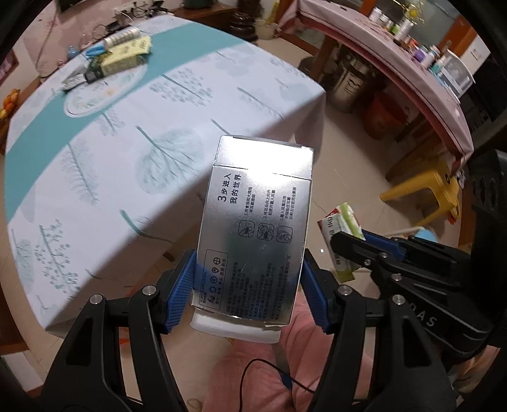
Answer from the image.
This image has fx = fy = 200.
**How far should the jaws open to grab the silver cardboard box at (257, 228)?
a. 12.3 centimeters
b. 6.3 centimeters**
b

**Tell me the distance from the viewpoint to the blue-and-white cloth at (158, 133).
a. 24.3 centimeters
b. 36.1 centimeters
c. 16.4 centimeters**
a

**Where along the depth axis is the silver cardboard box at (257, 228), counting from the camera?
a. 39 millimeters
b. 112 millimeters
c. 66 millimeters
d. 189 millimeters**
b

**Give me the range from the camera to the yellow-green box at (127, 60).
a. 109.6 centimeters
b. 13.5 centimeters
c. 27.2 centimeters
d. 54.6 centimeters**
c

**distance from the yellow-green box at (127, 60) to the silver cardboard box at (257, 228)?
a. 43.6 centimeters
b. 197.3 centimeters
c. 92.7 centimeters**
a

